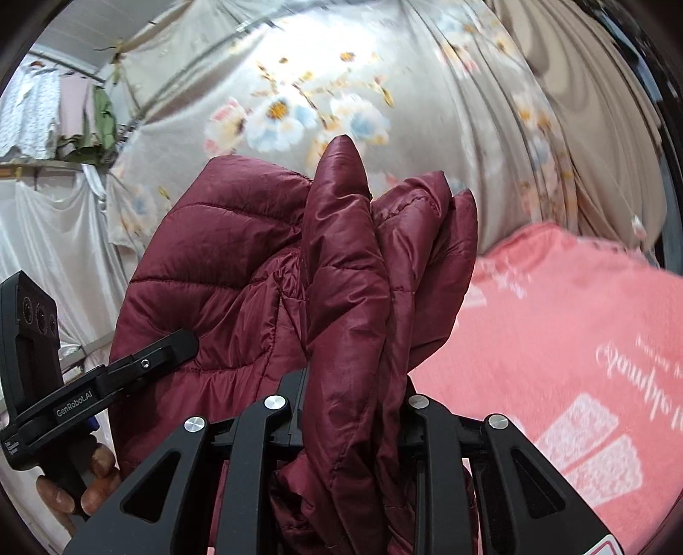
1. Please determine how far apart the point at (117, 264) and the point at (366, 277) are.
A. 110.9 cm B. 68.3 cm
A. 110.9 cm
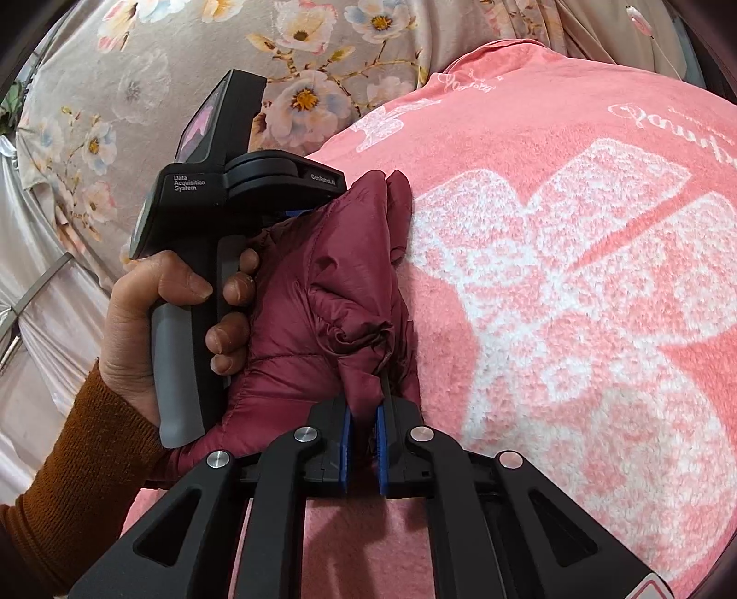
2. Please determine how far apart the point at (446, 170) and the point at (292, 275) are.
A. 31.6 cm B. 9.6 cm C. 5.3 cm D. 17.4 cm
D. 17.4 cm
